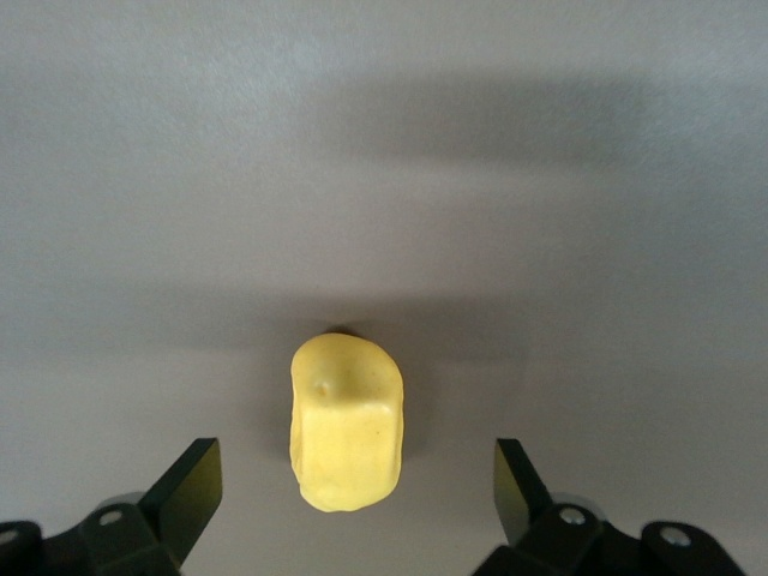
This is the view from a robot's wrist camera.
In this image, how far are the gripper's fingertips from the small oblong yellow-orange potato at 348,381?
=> 3.6 centimetres
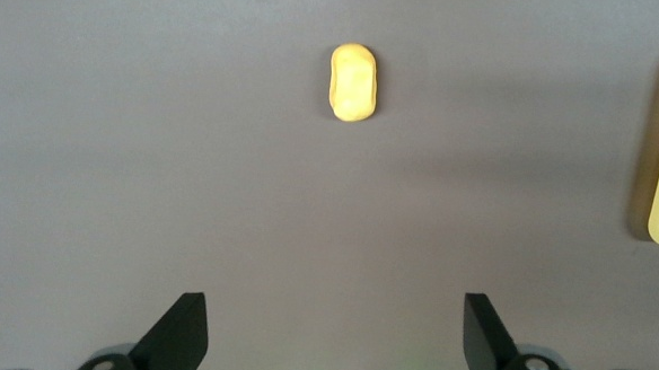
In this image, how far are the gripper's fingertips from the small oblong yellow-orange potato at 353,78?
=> 37.1 centimetres
